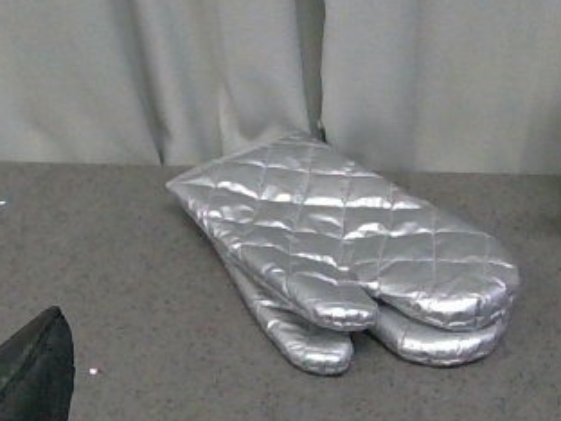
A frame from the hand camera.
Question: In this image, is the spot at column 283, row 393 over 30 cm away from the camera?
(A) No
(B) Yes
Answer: B

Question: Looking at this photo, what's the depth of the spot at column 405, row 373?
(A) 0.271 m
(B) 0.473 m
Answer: B

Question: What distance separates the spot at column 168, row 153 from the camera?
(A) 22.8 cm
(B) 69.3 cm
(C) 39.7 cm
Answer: B

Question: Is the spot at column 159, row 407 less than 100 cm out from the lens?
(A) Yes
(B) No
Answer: A

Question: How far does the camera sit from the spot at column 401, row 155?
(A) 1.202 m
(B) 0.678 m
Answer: B

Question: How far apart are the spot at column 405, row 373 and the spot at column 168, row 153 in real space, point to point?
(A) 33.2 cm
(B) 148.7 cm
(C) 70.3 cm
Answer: A

